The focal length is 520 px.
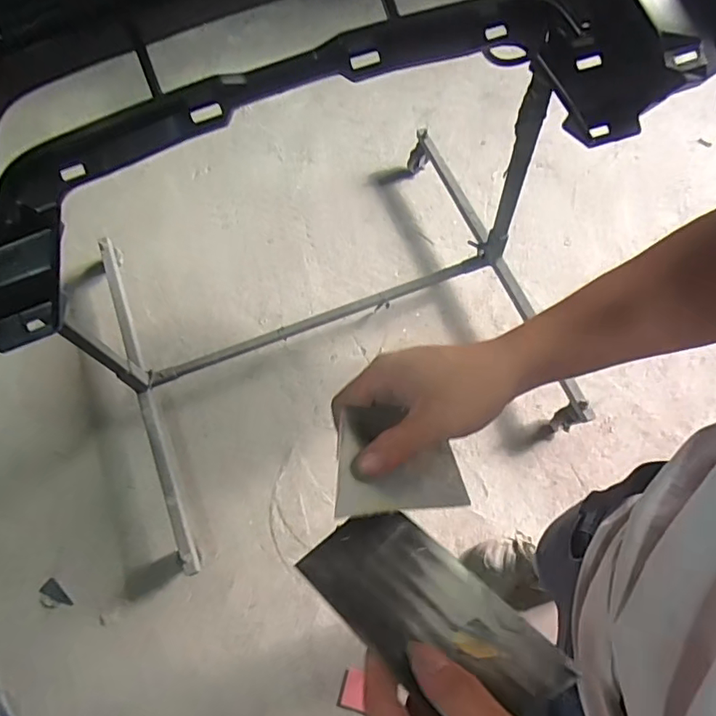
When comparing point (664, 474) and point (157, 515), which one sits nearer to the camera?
point (664, 474)

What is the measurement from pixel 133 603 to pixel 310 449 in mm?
559

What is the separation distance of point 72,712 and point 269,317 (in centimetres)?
104.1

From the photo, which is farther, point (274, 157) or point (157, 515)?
point (274, 157)

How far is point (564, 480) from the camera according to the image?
1.307 meters

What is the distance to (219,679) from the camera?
1163 millimetres

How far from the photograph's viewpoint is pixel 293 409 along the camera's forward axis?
1.395m

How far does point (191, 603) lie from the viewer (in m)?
1.242

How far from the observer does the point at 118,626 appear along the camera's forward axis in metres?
1.224

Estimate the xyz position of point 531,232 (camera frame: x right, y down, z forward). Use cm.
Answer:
(53.2, -38.6, 157.8)

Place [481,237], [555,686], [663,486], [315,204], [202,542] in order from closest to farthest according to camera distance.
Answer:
[555,686] → [663,486] → [202,542] → [481,237] → [315,204]

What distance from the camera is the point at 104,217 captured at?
59.51 inches

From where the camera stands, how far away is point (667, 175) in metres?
1.610

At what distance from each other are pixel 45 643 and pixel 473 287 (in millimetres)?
1414

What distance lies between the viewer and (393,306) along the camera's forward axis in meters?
1.479

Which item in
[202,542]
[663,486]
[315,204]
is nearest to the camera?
[663,486]

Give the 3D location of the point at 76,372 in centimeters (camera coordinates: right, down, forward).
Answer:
(-77.1, 4.1, 141.4)

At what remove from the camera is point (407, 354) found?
13.36 inches

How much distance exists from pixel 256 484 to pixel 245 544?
146mm

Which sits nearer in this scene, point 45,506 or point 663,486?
point 663,486

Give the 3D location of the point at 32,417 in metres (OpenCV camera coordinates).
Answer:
(-0.868, 0.158, 1.374)

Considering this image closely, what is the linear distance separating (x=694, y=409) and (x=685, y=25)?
1.196 metres

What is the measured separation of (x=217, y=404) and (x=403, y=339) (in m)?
0.537
